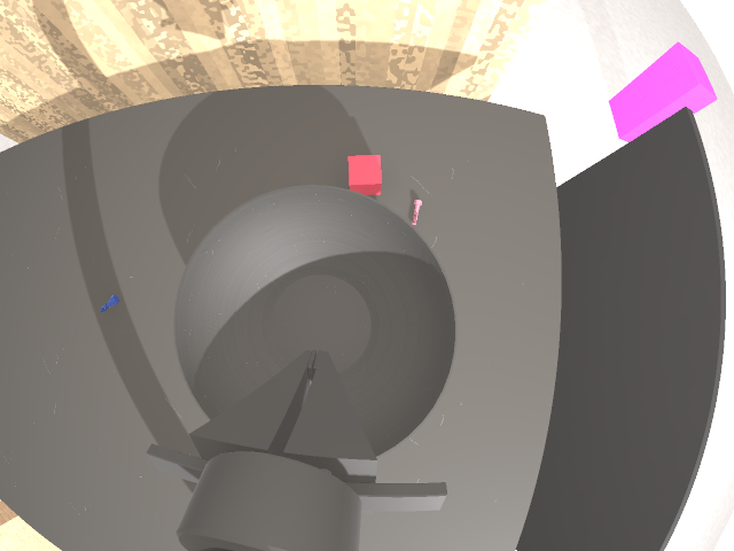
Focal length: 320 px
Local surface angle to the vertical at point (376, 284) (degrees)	50 deg
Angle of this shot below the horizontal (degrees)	85 deg
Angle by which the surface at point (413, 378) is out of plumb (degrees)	33 deg
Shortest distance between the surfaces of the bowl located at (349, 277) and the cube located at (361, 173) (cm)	4.5 cm
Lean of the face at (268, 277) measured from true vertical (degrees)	51 deg
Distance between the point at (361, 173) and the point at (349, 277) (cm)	11.4 cm
